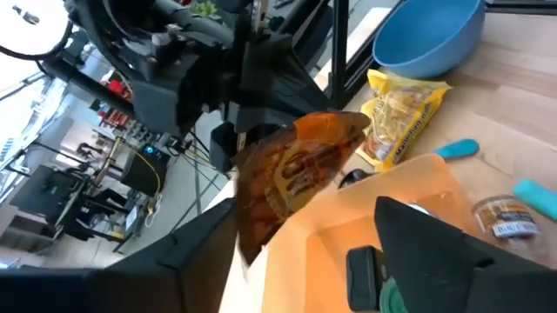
Measuring in pixels up from the bottom edge of the photo, is the small jar seen at 509,229 at a lesser height than the snack packet seen at 401,109? yes
If the arm must stay on the far side of the snack packet seen at 401,109 from the small jar seen at 509,229, which side of the snack packet seen at 401,109 should it be on, left or right? left
If the image is turned a quarter turn clockwise, does the snack packet seen at 401,109 end up lower or higher than the small jar seen at 509,229? higher
